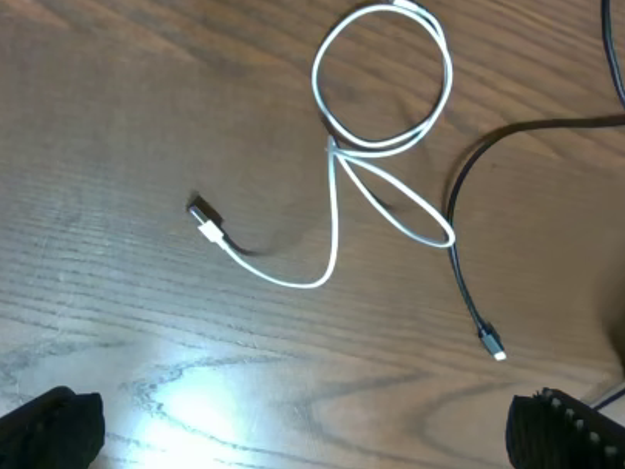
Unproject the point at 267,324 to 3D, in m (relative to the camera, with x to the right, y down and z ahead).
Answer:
(-0.031, 0.062, 0.345)

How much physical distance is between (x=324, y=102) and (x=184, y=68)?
0.089 meters

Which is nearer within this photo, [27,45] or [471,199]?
[27,45]

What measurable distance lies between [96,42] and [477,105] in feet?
0.818

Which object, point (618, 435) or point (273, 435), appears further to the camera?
point (273, 435)

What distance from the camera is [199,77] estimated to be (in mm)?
304

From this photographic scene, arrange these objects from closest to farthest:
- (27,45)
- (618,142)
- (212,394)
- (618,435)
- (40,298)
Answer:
(618,435), (27,45), (40,298), (212,394), (618,142)

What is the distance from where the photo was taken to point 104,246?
30.8 centimetres

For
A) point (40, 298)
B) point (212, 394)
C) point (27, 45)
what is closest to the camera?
point (27, 45)

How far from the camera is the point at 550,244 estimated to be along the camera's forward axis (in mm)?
390

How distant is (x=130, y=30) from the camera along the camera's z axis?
0.289 metres

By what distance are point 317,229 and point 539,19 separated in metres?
0.215

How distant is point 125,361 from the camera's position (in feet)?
1.068

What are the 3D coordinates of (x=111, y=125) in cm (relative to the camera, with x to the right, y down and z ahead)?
(-11.9, -6.4, 29.7)

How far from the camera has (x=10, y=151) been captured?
0.285 meters

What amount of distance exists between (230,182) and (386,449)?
239mm

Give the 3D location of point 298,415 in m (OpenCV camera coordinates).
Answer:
(-0.010, 0.133, 0.365)

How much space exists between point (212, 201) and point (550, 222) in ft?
0.840

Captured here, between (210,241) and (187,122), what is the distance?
0.076m

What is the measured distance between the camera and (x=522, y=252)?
38.5 cm

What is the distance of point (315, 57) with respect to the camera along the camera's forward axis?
317mm

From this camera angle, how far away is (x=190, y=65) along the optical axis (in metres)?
0.301

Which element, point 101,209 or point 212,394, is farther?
point 212,394
